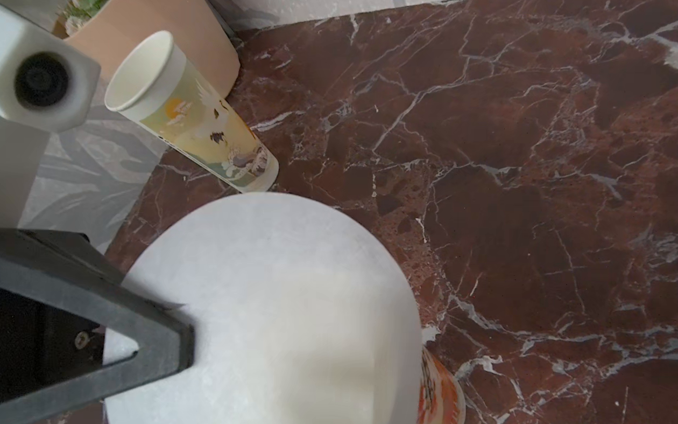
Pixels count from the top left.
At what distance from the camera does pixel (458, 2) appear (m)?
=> 0.450
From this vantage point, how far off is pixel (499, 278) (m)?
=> 0.275
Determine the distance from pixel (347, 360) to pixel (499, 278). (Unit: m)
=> 0.201
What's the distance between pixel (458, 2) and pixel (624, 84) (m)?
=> 0.227
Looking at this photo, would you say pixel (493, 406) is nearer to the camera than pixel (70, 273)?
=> No.
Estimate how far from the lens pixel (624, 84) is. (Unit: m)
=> 0.295
